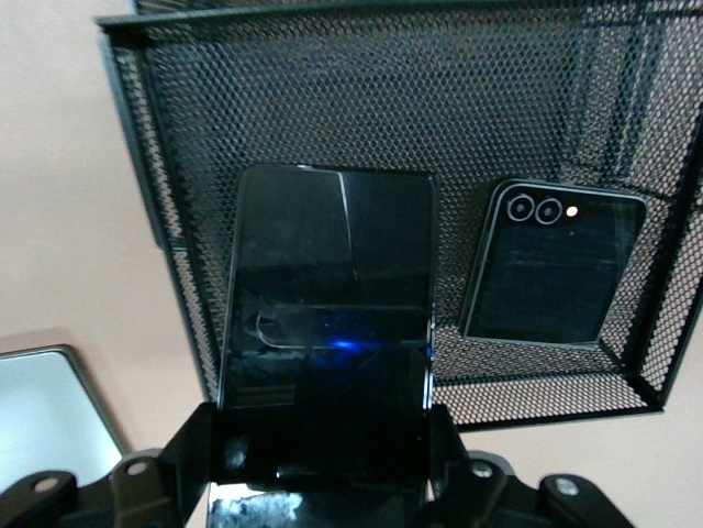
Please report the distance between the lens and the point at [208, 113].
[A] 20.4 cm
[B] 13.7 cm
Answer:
A
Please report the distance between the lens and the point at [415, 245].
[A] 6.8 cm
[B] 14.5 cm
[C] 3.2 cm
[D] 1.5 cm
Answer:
B
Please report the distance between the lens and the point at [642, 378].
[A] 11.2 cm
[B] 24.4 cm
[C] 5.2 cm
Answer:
B
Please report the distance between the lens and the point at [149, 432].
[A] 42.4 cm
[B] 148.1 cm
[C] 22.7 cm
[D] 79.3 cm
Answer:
A
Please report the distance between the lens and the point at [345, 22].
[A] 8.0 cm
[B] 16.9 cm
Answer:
B
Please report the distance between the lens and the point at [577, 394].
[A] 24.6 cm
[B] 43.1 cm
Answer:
A
